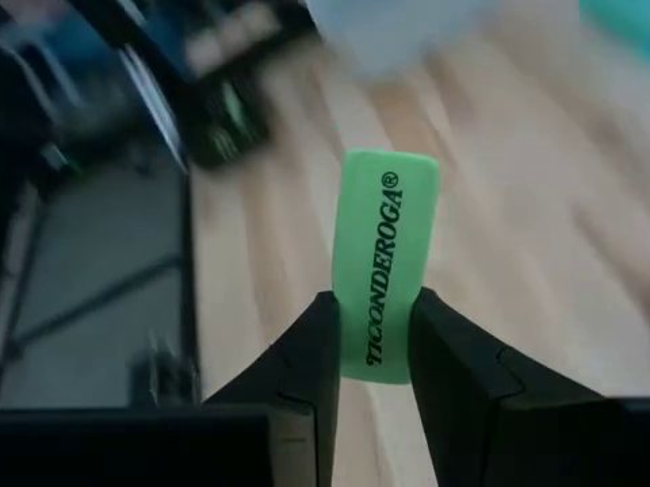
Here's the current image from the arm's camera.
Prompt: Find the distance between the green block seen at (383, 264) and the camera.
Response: That's 0.098 m.

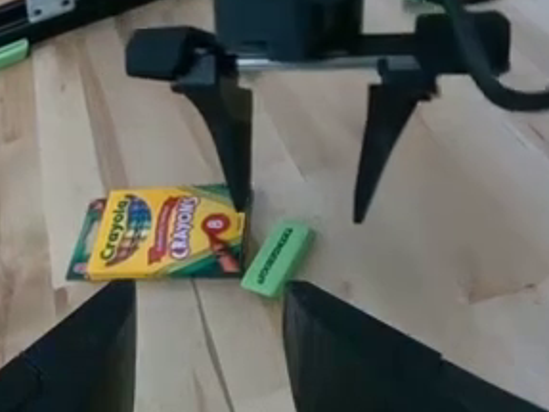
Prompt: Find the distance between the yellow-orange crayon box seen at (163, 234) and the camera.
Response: That's 0.383 m.

